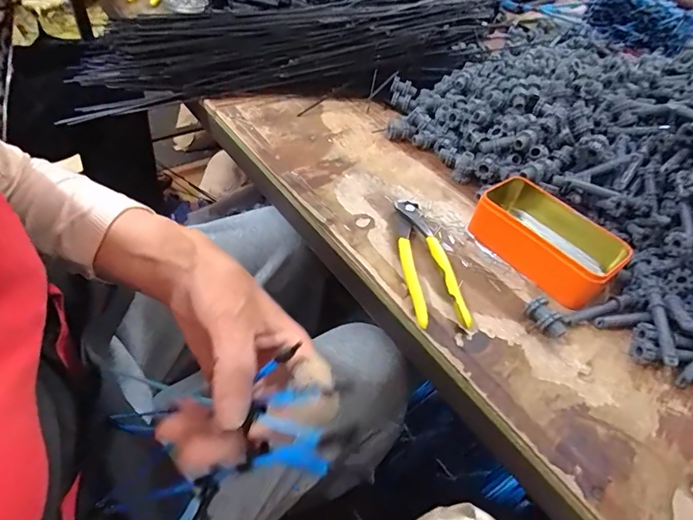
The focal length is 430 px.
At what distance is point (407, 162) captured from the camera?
0.564 metres

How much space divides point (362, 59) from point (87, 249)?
461 mm

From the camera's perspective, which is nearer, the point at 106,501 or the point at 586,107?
the point at 106,501

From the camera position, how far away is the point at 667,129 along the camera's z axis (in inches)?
19.53

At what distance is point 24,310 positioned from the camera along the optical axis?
24.9 cm

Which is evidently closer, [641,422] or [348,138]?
[641,422]

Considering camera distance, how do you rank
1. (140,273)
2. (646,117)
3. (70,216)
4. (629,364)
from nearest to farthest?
(140,273), (70,216), (629,364), (646,117)

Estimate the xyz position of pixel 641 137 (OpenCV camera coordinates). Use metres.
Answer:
(0.349, -0.145, 0.512)

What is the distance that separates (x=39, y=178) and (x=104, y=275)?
105mm

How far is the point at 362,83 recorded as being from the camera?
0.642 meters

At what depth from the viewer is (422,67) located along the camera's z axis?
65.2 cm

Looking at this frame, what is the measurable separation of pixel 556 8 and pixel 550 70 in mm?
571

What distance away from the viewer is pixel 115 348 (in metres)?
0.454

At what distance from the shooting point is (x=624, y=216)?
1.584 feet

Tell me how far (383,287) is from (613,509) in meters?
0.240

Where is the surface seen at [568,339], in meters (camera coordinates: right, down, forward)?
(0.205, 0.074, 0.399)

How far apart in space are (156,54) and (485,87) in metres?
0.460

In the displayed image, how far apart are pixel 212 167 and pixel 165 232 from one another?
130.7 cm

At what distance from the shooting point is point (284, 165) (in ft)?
1.720

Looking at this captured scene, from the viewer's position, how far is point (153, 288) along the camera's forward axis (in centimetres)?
30.8

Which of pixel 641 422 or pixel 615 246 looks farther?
pixel 615 246

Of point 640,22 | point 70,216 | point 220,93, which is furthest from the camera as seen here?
point 640,22

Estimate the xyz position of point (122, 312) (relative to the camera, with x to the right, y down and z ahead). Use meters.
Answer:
(-0.242, 0.056, 0.467)
